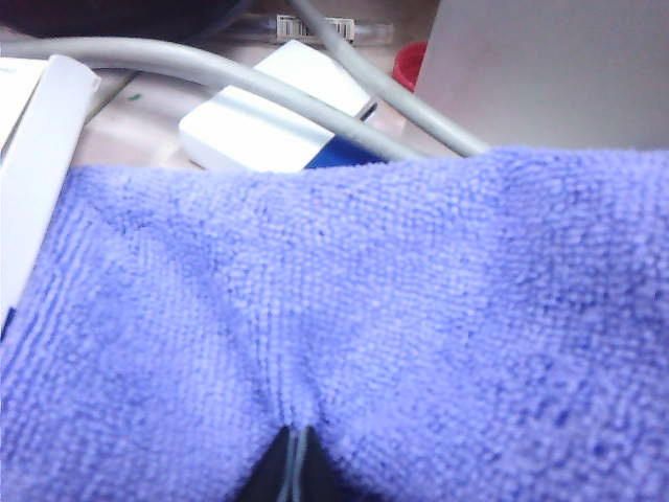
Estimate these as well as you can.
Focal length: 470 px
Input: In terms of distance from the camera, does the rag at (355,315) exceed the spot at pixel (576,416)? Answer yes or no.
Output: yes
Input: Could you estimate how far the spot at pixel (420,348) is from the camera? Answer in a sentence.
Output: The spot at pixel (420,348) sits about 3.7 inches away.
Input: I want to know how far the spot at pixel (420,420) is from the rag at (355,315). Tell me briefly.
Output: About 1.0 inches.
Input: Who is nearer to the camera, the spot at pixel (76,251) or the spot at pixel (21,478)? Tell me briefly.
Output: Looks like the spot at pixel (21,478).
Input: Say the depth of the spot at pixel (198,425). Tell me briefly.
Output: Around 3.7 inches.
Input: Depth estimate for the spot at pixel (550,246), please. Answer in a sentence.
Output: It's 3.3 inches away.
